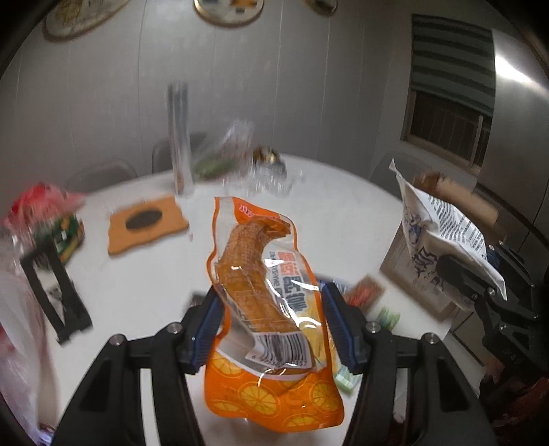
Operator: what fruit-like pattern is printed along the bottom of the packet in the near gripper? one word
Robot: Oranges
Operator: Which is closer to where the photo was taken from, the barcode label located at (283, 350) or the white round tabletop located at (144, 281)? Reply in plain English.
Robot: The closer one is the barcode label.
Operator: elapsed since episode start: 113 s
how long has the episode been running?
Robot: 113 s
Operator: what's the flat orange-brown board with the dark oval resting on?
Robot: the white table
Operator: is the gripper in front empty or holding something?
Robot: It's holding a packet between its two fingers.
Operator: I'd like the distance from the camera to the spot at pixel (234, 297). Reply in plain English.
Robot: Depth: 11.3 cm.
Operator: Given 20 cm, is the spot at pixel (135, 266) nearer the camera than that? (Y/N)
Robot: N
